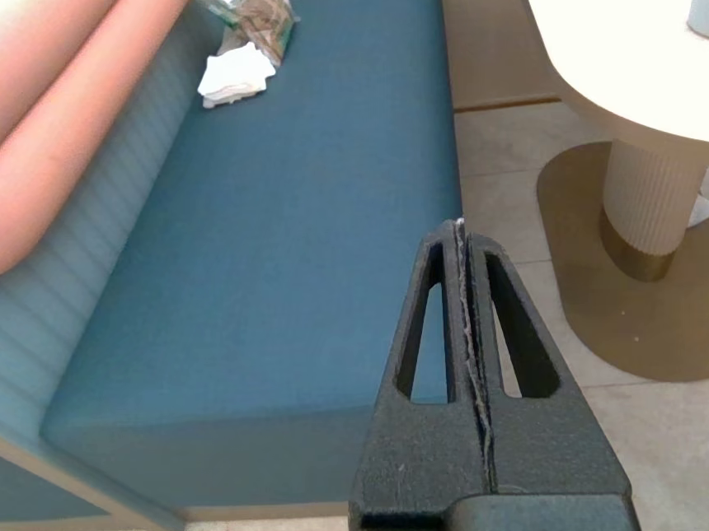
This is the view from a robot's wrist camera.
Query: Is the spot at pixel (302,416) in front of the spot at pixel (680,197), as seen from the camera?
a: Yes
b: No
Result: a
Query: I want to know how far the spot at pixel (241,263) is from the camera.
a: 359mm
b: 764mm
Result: b
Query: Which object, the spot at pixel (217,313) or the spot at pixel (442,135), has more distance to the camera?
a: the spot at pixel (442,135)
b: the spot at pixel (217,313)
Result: a
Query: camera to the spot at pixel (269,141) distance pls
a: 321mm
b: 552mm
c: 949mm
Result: c
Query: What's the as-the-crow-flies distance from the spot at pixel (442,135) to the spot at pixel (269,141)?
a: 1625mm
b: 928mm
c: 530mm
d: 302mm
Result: d
